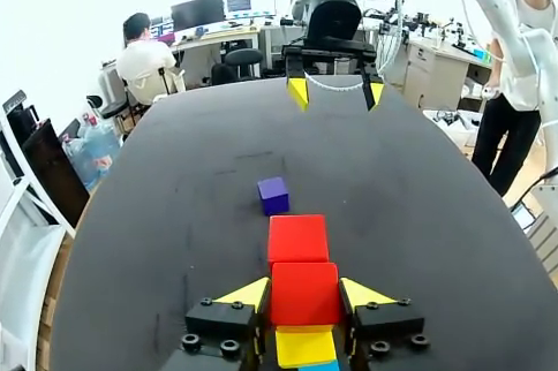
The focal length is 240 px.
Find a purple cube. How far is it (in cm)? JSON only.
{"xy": [273, 192], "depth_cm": 27.4}
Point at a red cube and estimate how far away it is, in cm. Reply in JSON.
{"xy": [304, 294], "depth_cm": 9.7}
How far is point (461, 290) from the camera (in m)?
0.209
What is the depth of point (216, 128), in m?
0.443
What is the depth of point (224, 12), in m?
2.011
